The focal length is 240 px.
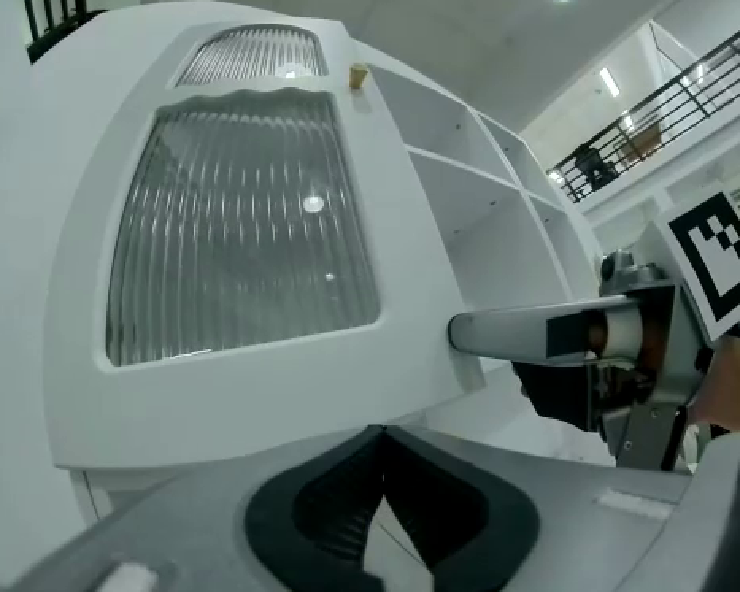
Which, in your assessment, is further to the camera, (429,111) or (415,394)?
(429,111)

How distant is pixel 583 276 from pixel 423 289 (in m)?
0.685

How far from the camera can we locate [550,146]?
3.789 m

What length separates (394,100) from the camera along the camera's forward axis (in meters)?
0.508

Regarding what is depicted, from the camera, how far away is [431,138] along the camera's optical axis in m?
0.635

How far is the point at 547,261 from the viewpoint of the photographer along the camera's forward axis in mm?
421

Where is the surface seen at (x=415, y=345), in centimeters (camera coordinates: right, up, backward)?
(2.9, -3.2, -15.2)

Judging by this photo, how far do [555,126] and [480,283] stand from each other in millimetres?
5402

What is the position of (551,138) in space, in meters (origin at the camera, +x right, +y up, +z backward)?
(3.572, 3.207, -3.628)

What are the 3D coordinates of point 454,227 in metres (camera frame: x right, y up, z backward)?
(0.212, 0.173, -0.573)

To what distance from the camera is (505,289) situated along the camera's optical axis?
0.514 m

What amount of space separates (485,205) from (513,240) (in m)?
0.102

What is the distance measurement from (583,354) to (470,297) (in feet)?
1.768

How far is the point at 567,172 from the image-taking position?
318.2cm

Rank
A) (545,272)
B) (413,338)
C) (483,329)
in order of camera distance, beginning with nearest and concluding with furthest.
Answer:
(483,329)
(413,338)
(545,272)

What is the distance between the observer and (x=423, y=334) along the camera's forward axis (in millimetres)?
154

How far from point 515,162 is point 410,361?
34.67 inches

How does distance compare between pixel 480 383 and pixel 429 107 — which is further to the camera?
pixel 429 107

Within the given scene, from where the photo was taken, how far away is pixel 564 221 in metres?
0.582

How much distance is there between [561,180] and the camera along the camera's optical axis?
3.375 meters

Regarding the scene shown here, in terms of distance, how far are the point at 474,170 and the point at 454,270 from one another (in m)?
0.303

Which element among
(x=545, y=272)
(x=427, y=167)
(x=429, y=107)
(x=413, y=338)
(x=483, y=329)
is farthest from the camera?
(x=429, y=107)

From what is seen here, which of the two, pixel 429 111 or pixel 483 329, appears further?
pixel 429 111
